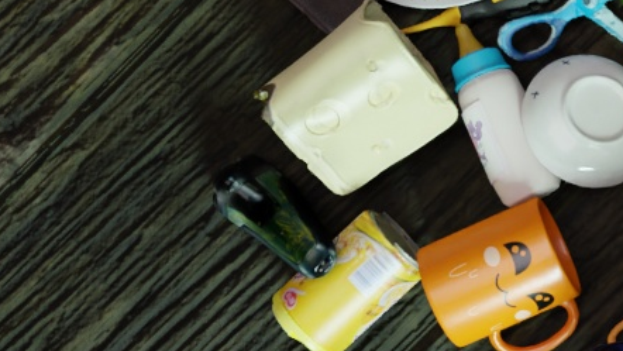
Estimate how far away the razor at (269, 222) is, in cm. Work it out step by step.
Edges: (225, 168), (328, 271)
True size across the line of sight ≈ 10.9 cm
Size in pixels = √((328 − 225)² + (271 − 168)²) = 146 px
Focal length ≈ 1290 px
Depth = focal length × true size ÷ size in pixels = 1290 × 10.9 ÷ 146 = 96.3 cm
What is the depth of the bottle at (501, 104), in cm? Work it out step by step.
Edges: (461, 25), (528, 198)
True size across the line of sight ≈ 13.9 cm
Size in pixels = √((528 − 461)² + (198 − 25)²) = 186 px
Depth = focal length × true size ÷ size in pixels = 1290 × 13.9 ÷ 186 = 96.4 cm
